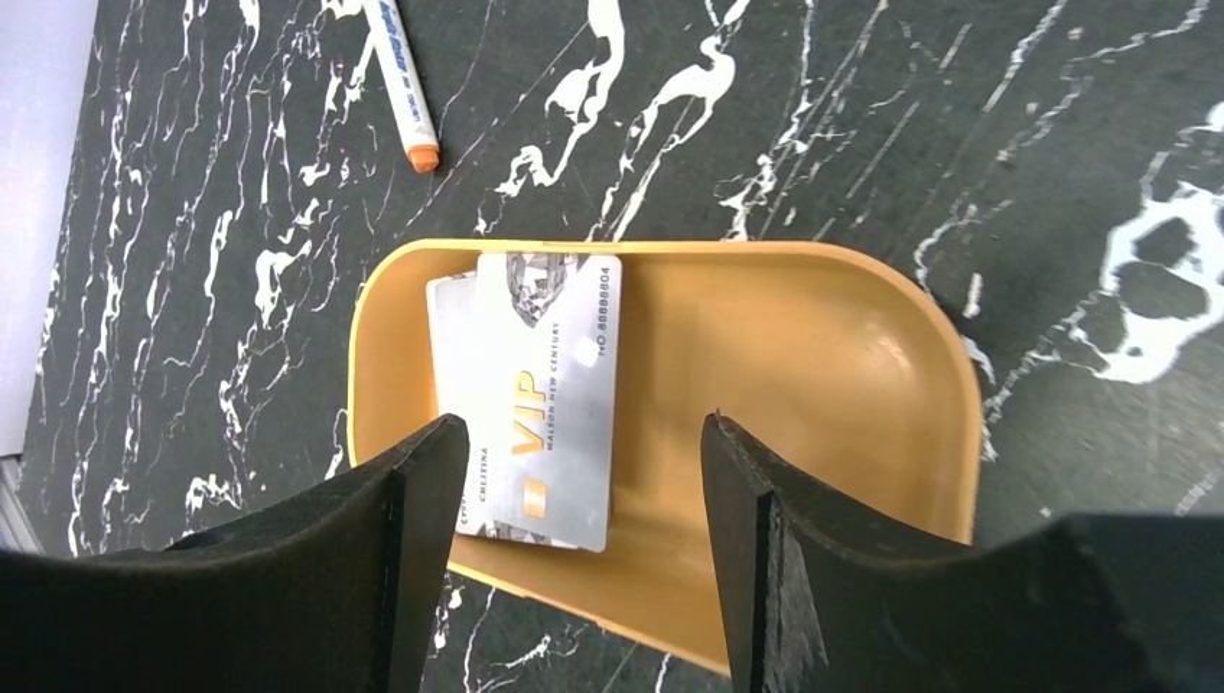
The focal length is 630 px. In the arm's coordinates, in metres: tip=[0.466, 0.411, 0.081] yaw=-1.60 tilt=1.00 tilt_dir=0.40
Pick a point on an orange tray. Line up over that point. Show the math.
Orange tray: at (780, 332)
Spot straight below the gripper: (679, 409)
Offset right in the image ~ 0.032 m
Offset up in the image ~ 0.023 m
Image right, in the arm's axes = (cos(yaw), sin(yaw)) = (cos(-1.60), sin(-1.60)) = (-0.029, -1.000)
Image up, in the arm's axes = (-sin(yaw), cos(yaw)) = (1.000, -0.029)
Move = offset right * image right + offset up * image up = 0.032 * (-0.029, -1.000) + 0.023 * (1.000, -0.029) = (0.022, -0.033) m
Goal = tip + move = (0.466, 0.411) + (0.022, -0.033) = (0.488, 0.378) m
Length of the move = sqrt(0.022**2 + (-0.033)**2) = 0.040 m
Lined up before the move (within 0.02 m)? 0.040 >= 0.02, so no
